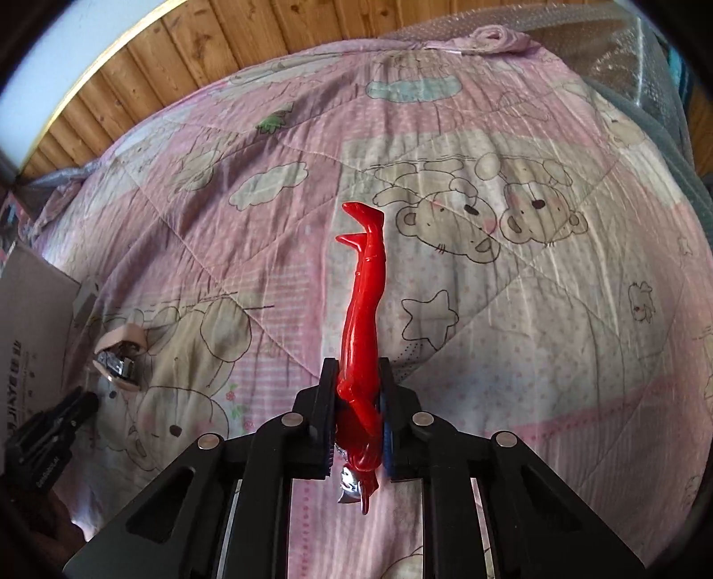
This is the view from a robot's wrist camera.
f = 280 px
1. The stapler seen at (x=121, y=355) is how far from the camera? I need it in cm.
Estimated at 14.2 cm.
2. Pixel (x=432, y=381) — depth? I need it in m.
Approximately 0.121 m.
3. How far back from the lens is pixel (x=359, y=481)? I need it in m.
0.090 m from the camera.
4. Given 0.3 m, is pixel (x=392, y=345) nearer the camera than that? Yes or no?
Yes
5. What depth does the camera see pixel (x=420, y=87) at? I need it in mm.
Looks like 231 mm.
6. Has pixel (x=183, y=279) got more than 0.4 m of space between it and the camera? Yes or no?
No
